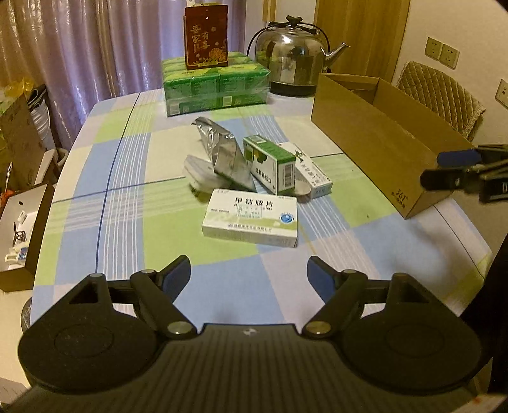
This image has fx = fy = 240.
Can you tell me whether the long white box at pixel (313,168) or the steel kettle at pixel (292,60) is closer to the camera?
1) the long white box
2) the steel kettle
1) the long white box
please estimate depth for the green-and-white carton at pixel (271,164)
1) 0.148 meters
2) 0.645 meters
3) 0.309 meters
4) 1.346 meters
3) 0.309 meters
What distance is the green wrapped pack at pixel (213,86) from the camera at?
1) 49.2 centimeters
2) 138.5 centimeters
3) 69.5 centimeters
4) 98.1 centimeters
1) 49.2 centimeters
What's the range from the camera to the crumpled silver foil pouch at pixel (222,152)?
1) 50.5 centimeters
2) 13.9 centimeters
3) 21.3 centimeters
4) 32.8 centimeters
4) 32.8 centimeters
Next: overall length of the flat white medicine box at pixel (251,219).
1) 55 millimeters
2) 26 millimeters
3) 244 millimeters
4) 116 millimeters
4) 116 millimeters
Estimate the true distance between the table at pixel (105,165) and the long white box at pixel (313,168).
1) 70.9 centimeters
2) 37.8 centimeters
2) 37.8 centimeters
